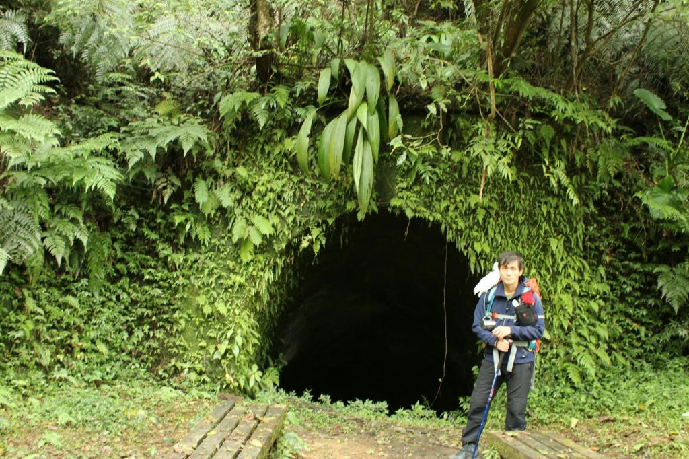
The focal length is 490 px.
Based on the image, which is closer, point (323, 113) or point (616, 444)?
point (616, 444)

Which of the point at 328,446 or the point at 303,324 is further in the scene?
the point at 303,324

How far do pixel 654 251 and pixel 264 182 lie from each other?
454 cm

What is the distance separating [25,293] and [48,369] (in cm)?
75

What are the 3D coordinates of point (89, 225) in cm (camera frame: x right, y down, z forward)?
(-265, -5, 505)

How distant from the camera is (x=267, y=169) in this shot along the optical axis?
5.64m

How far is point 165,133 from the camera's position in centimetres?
502

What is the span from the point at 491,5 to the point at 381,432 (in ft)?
15.0

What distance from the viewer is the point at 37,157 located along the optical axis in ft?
14.4

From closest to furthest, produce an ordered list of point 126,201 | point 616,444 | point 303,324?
1. point 616,444
2. point 126,201
3. point 303,324

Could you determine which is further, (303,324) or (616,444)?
(303,324)

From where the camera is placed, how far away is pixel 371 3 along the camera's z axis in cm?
495

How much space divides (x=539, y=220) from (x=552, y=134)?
99 centimetres

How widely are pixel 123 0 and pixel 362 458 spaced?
554cm

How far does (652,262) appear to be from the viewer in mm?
5543

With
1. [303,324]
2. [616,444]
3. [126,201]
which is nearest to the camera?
[616,444]

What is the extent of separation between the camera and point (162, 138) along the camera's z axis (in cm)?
497

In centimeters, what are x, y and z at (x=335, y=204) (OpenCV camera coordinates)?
(-11, -29, 569)

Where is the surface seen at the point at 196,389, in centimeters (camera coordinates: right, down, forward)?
(-152, 165, 501)

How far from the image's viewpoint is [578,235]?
5.61m

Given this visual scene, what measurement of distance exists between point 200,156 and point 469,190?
3.15m

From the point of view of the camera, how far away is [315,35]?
5332 millimetres

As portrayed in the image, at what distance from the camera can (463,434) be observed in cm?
412
